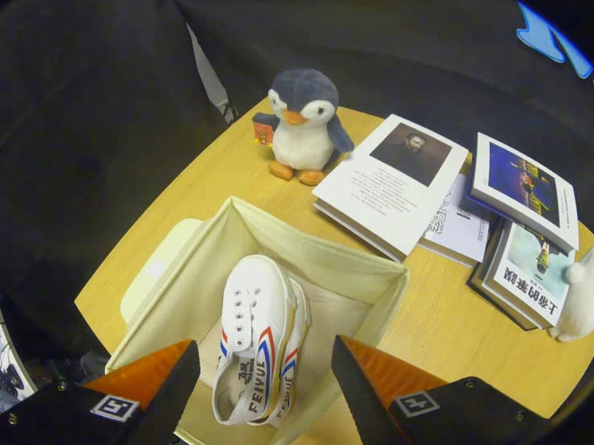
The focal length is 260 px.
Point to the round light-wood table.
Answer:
(459,342)

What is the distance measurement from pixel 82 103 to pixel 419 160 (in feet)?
2.909

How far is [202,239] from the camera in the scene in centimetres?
26.4

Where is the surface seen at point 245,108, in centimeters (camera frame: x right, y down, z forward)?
(-18.9, -51.7, 94.1)

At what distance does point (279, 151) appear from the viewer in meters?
0.466

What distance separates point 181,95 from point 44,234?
2.417 ft

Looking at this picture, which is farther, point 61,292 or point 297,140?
point 61,292

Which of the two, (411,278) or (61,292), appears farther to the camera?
(61,292)

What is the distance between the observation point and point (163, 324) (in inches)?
9.38

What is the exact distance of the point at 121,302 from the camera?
1.231ft

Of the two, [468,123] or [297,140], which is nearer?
[297,140]

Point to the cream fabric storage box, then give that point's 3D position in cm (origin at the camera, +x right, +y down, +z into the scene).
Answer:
[362,281], at (7.2, 7.2, 27.5)

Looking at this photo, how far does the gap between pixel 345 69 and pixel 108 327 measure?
837 mm

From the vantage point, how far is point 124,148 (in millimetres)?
725

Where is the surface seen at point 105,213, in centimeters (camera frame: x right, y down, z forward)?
(-67.0, -4.9, 76.2)

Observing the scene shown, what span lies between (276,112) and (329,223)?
0.224 m

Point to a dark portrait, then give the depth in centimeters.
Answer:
(412, 152), 42.7 centimeters

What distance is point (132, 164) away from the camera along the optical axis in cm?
77.6

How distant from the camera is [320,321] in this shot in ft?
1.135

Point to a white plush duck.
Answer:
(589, 287)

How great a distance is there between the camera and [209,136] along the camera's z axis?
1013 millimetres
